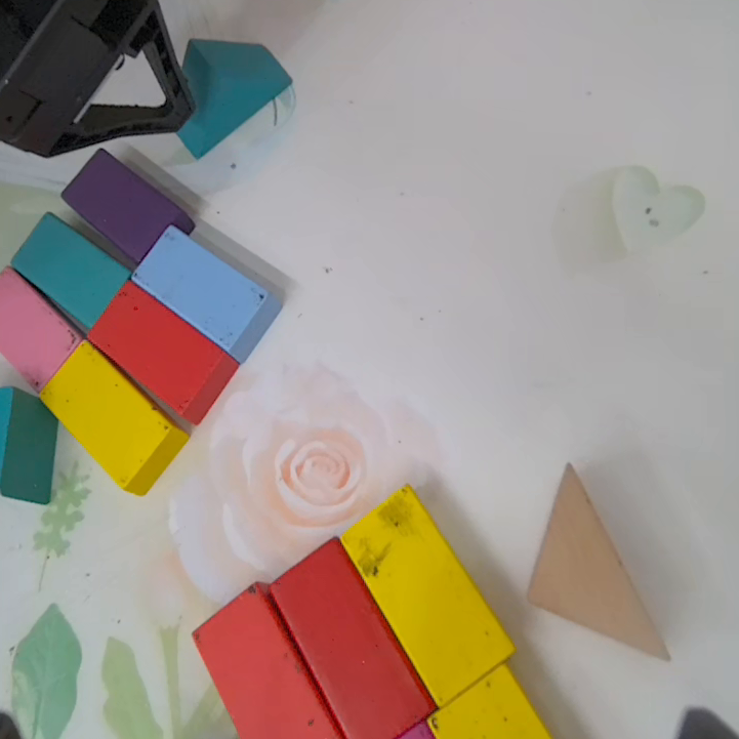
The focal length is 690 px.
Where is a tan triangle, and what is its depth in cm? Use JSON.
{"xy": [584, 587], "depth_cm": 20.2}
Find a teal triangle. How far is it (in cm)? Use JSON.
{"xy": [236, 75], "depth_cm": 31.0}
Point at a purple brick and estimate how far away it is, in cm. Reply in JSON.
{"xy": [120, 203], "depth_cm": 30.4}
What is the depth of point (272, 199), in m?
0.30
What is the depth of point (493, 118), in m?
0.29
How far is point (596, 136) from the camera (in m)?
0.27
